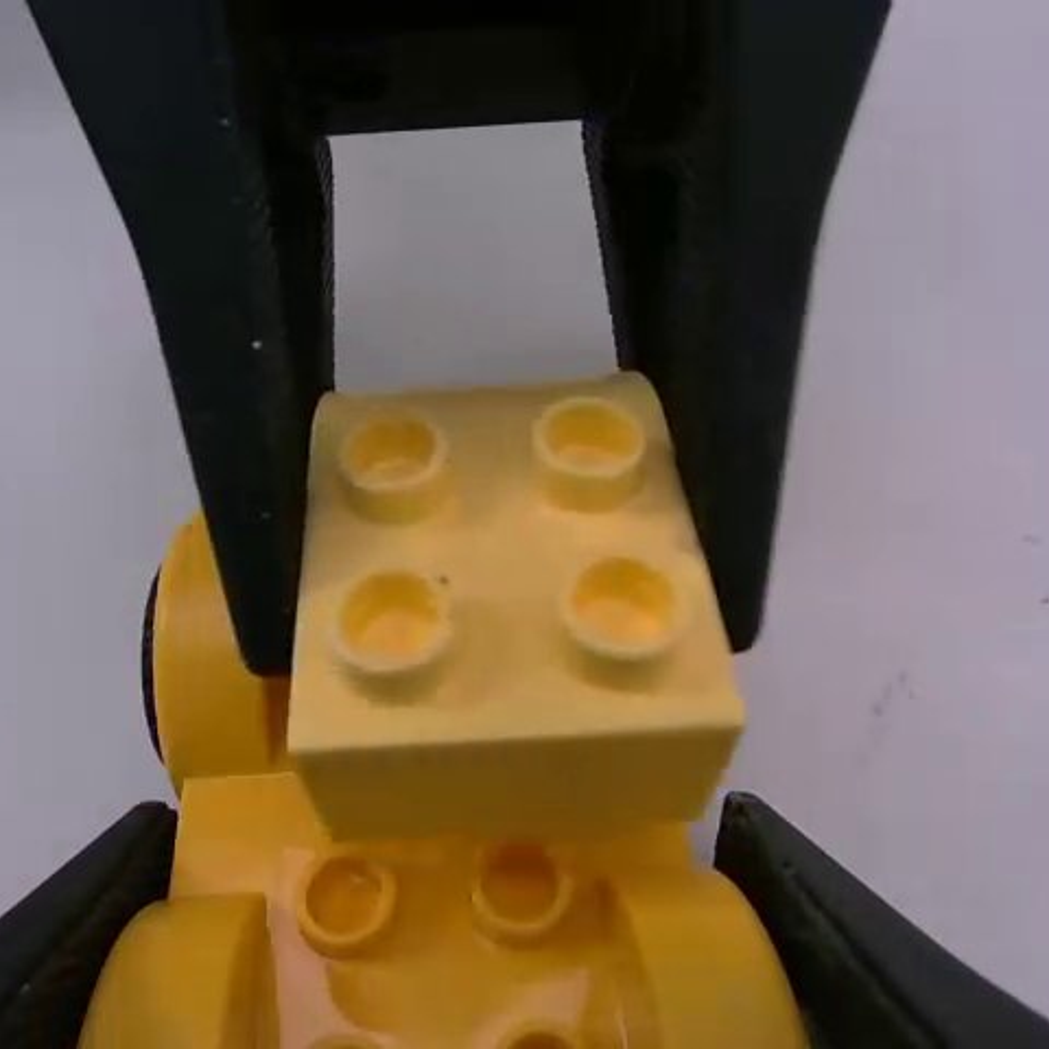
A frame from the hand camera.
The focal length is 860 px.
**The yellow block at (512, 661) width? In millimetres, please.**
33 mm

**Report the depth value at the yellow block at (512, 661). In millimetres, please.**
66 mm

